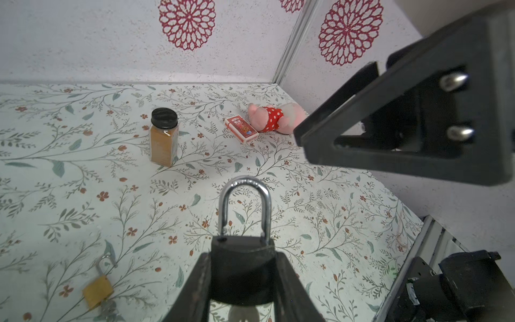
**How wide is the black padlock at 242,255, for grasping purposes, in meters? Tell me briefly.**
Width-wise, the black padlock at 242,255 comes in at 0.031 m.

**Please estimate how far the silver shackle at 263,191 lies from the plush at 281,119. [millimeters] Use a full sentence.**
The distance separating the silver shackle at 263,191 and the plush at 281,119 is roughly 460 mm.

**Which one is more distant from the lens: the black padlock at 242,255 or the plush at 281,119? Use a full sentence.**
Of the two, the black padlock at 242,255 and the plush at 281,119, the farther is the plush.

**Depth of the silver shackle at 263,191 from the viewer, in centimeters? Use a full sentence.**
The distance from the camera to the silver shackle at 263,191 is 9.9 cm.

